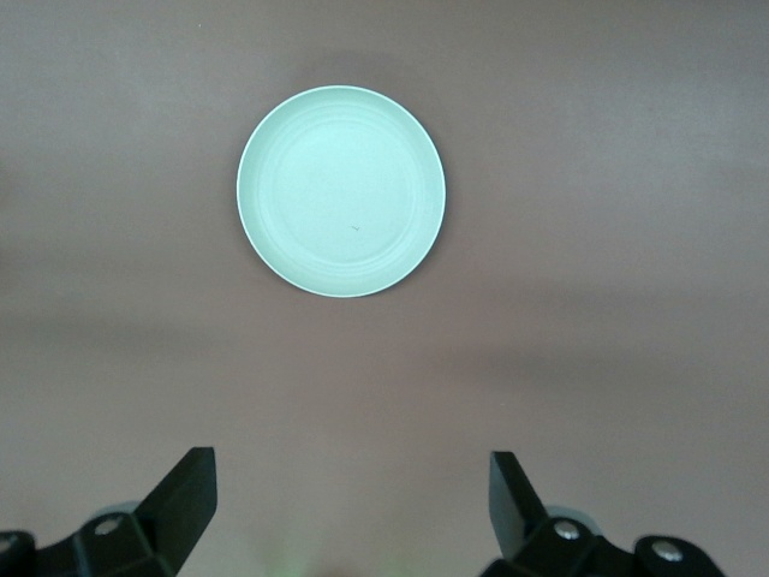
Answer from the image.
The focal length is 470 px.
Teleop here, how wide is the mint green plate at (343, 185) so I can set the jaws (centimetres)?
22.9 centimetres.

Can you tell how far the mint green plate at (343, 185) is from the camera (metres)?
0.524 metres.

